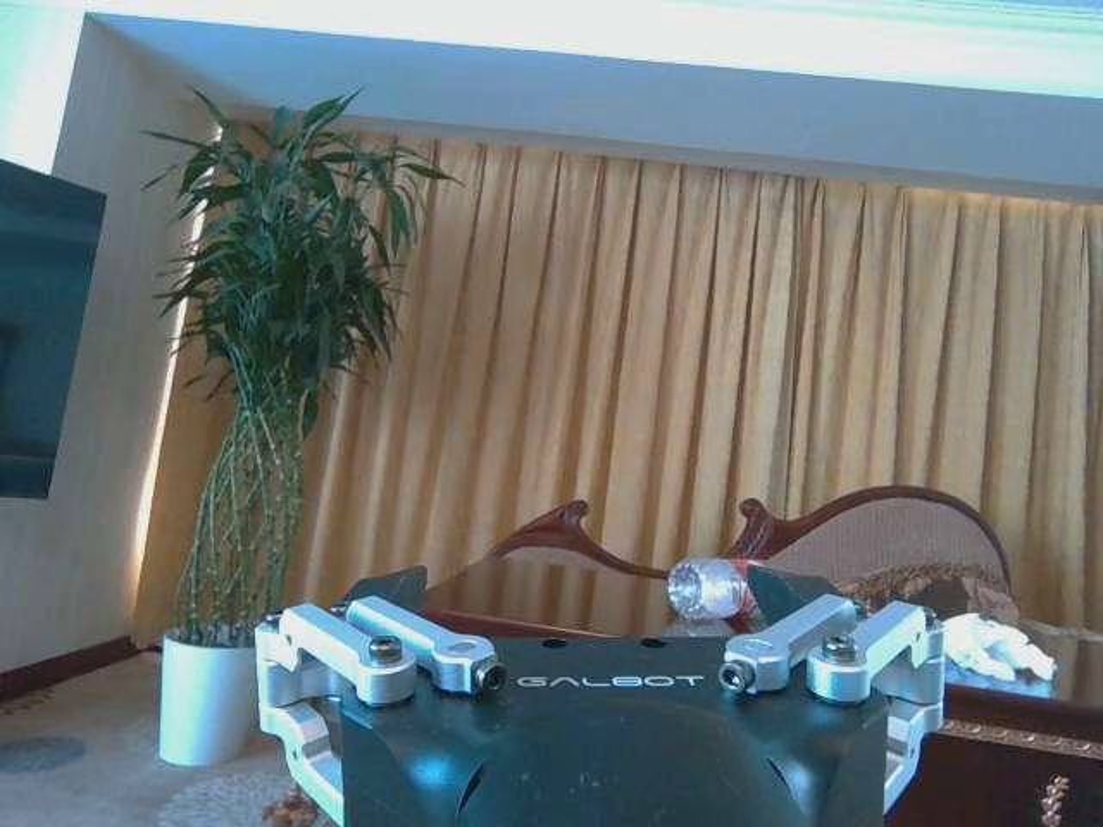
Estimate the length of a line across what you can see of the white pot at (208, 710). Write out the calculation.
Physical span: about 34.3 cm
Edges: (207, 764), (211, 647)
Span in the image = sqrt((211 - 207)^2 + (764 - 647)^2) = 117 px
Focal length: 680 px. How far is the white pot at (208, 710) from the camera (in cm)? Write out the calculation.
Distance from the camera = focal length * physical span / span in the image = 680 * 34.3 / 117 = 199.4 cm
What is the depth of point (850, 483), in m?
2.665
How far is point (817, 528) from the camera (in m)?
2.146
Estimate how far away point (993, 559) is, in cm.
206.3
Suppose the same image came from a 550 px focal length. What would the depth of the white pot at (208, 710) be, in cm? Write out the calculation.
Distance from the camera = focal length * physical span / span in the image = 550 * 34.3 / 117 = 161.2 cm
